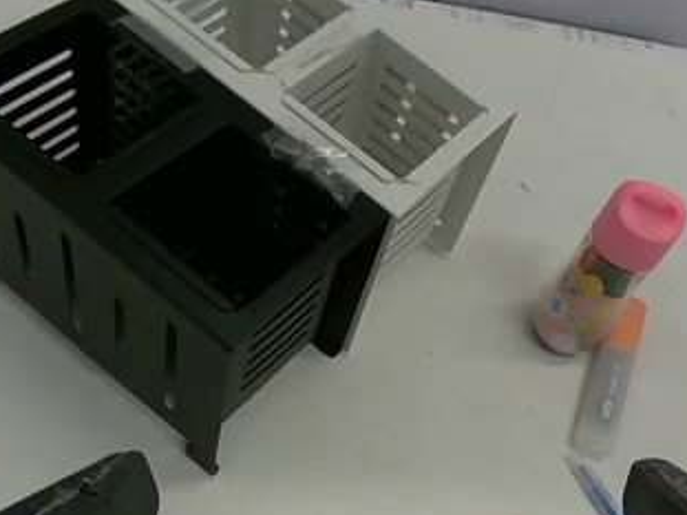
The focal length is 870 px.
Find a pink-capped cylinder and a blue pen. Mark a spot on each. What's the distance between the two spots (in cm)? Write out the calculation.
Pink-capped cylinder: pixel (641, 219), depth ~ 45.2 cm
Blue pen: pixel (593, 485), depth ~ 50.7 cm
Offset in the image plane ~ 14.6 cm
Depth offset = 50.7 - 45.2 = 5.5 cm
Distance = sqrt(offset in the image plane**2 + depth offset**2) = sqrt(14.6**2 + 5.5**2) = 15.6 cm
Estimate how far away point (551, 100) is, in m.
0.668
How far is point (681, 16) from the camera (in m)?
0.746
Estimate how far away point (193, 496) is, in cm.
44.6
